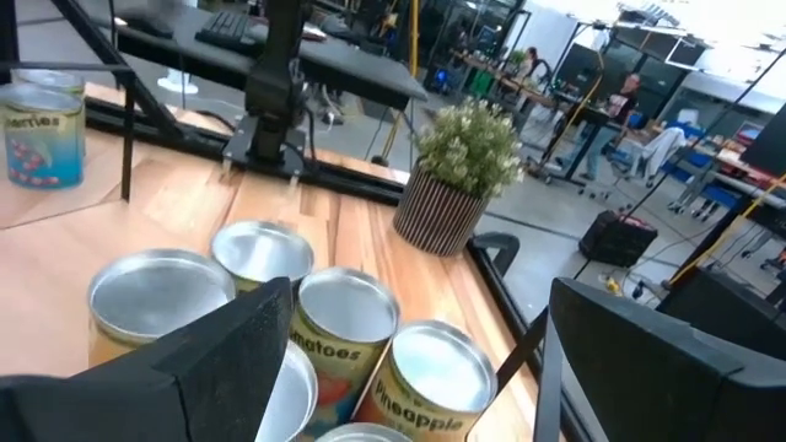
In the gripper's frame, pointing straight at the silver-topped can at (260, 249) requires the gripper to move down.
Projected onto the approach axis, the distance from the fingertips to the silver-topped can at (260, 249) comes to 14.8 centimeters.
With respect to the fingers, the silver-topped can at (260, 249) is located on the left.
